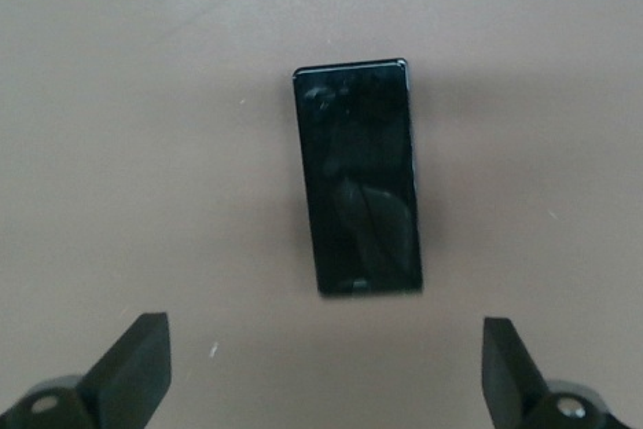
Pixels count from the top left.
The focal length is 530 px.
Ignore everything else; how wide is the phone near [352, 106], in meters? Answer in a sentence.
Measured across, the phone near [352, 106] comes to 0.07 meters.
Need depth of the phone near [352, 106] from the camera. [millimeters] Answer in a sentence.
The depth of the phone near [352, 106] is 331 millimeters.
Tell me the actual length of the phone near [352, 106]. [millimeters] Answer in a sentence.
From one end to the other, the phone near [352, 106] is roughly 154 millimeters.
